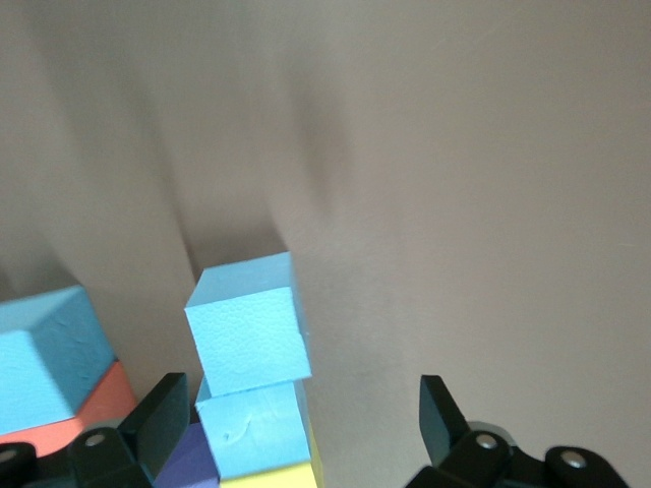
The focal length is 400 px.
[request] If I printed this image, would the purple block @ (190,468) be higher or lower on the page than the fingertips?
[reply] Lower
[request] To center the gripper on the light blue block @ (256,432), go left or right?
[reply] left
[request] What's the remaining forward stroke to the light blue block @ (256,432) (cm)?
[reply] 6.5
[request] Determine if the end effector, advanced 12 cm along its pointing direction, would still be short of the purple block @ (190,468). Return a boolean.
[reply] False
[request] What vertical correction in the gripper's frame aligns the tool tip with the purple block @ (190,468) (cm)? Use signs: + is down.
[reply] 9.2
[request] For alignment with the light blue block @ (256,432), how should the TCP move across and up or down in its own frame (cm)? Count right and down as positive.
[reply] [-3.3, 5.3]
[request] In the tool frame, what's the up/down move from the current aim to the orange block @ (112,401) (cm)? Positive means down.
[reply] 4.9
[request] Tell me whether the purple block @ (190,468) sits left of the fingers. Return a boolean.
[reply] True
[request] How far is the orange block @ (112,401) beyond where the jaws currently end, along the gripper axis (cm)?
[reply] 9.4
